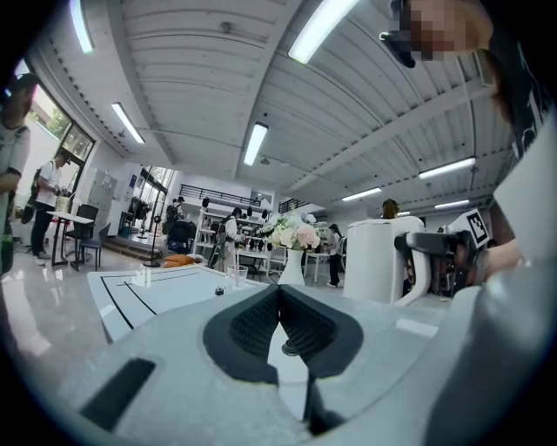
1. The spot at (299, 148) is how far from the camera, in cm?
approximately 252 centimetres
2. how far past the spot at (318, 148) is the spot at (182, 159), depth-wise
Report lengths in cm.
approximately 72 centimetres
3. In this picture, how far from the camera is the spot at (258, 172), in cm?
approximately 375 centimetres
